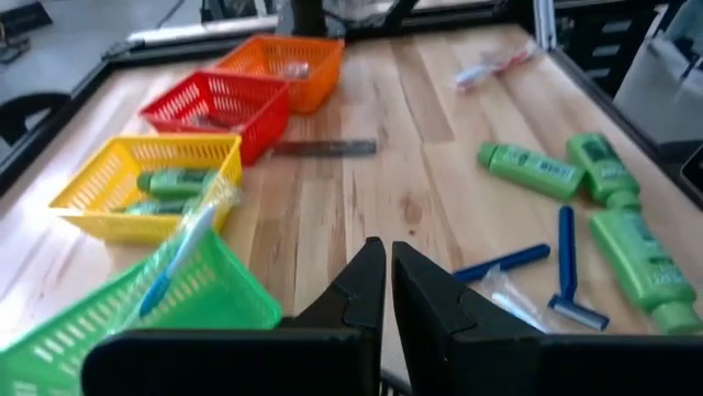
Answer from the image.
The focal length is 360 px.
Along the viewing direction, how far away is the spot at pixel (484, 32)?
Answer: About 62.2 centimetres.
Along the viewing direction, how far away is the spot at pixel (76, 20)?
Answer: About 370.7 centimetres.
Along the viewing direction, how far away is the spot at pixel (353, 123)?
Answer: About 46.5 centimetres.
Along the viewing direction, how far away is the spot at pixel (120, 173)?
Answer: About 39.0 centimetres.
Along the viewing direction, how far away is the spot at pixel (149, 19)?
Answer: About 348.5 centimetres.
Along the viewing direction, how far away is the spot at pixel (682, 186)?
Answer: About 33.2 centimetres.
